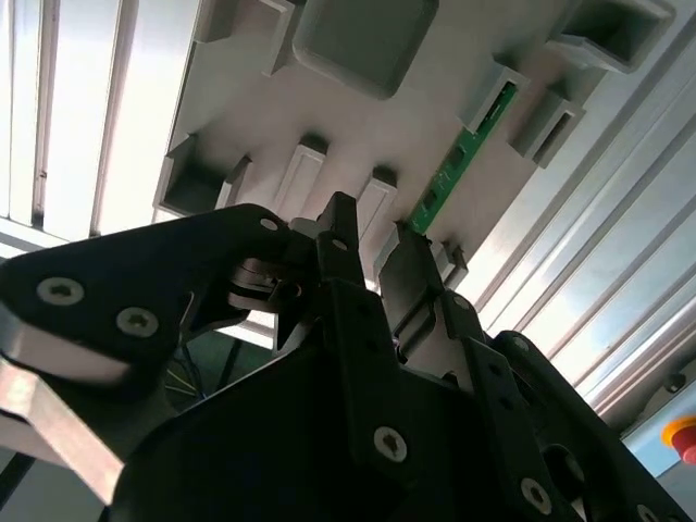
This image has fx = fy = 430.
[INFO] farther item, the ribbed aluminium table near [620, 208] vs the grey holder near [280, 41]: The ribbed aluminium table.
[INFO] farther item, the surface at [44, 365] vs the surface at [179, 135]: The surface at [179, 135].
[INFO] farther item, the surface at [331, 154] vs the surface at [307, 42]: The surface at [331, 154].
[INFO] farther item, the surface at [251, 456] vs the surface at [23, 73]: The surface at [23, 73].
[INFO] the surface at [670, 201] depth value: 27.5 centimetres.
[INFO] 3D distance between the grey holder near [280, 41] and the surface at [307, 42]: 10.2 centimetres.
